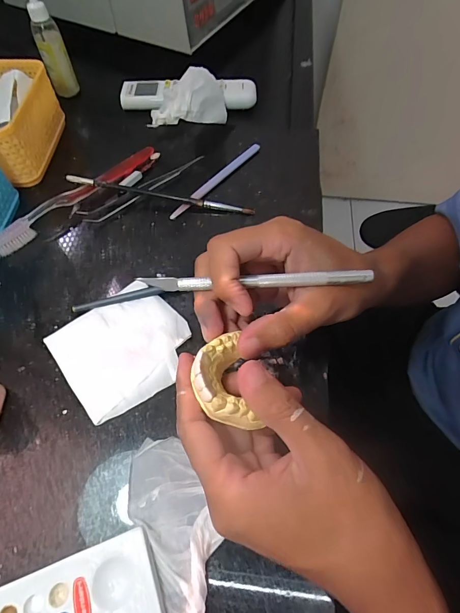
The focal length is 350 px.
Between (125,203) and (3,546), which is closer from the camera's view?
(3,546)

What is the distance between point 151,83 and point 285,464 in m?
0.509

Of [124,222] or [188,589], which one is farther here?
[124,222]

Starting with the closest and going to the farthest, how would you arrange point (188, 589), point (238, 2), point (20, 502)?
point (188, 589), point (20, 502), point (238, 2)

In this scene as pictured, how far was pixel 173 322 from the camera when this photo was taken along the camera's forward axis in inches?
11.18

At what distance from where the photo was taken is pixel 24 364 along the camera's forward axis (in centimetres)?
27.5

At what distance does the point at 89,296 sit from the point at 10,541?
0.177 metres

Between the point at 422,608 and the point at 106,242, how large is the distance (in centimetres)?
33.2

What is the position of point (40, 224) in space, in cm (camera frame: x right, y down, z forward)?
(-18.3, -7.9, 34.3)

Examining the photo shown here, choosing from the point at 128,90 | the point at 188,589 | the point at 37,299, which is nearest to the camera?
the point at 188,589

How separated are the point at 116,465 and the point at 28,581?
0.234 ft

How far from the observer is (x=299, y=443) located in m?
0.165

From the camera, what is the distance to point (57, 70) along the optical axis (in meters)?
0.466

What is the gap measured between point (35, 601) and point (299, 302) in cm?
22.1

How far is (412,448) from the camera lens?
0.415m

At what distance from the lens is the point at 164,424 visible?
0.823 feet

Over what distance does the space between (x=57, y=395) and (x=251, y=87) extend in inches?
17.44

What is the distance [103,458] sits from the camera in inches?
9.45

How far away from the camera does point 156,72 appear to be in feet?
1.810

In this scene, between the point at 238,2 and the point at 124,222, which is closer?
the point at 124,222

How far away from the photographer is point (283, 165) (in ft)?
1.296

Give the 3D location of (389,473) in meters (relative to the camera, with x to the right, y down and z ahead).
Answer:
(0.183, 0.192, 0.405)

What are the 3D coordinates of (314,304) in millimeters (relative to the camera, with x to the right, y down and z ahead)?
(50, -1, 207)
